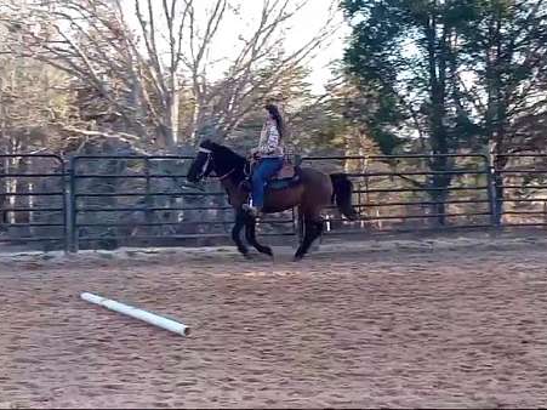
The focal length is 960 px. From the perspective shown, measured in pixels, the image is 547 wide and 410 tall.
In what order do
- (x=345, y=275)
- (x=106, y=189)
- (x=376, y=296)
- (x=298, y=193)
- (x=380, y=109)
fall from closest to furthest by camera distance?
(x=376, y=296) < (x=345, y=275) < (x=298, y=193) < (x=106, y=189) < (x=380, y=109)

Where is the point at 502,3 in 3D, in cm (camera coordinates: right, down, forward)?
(409, -360, 1712)

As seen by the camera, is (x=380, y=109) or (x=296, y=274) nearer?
(x=296, y=274)

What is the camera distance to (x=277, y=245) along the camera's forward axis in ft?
44.9

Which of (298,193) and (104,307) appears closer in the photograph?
(104,307)

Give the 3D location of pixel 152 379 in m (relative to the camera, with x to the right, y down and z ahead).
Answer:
(-0.64, 0.91, 5.05)

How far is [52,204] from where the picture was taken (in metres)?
14.6

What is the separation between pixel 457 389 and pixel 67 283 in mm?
5201

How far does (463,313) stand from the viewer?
7.19 meters

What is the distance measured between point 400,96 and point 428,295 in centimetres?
998

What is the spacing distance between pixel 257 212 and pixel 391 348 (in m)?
5.73

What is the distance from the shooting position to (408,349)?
5875 mm

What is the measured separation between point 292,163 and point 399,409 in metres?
7.92

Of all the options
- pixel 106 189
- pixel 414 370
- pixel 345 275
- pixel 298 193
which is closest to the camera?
pixel 414 370

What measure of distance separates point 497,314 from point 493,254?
525 centimetres

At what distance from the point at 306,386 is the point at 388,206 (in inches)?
410

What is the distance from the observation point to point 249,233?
11.7m

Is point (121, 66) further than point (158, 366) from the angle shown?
Yes

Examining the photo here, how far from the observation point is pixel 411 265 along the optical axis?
431 inches

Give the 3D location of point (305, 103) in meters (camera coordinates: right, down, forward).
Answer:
(0.65, -2.08, 19.78)

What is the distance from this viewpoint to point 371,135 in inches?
704

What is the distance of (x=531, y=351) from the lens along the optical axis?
19.1 ft

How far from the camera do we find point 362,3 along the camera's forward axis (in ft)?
58.9
